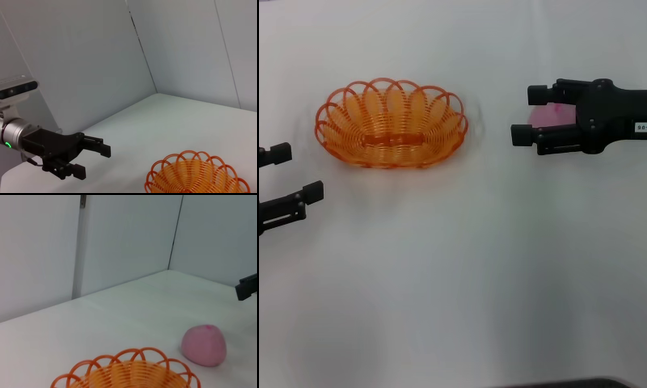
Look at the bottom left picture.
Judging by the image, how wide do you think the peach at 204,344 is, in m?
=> It's about 0.065 m across.
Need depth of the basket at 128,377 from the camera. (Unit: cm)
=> It's about 36.3 cm away.
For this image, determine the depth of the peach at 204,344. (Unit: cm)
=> Depth: 43.9 cm.
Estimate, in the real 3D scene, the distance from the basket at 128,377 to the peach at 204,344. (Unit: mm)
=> Roughly 131 mm in a straight line.
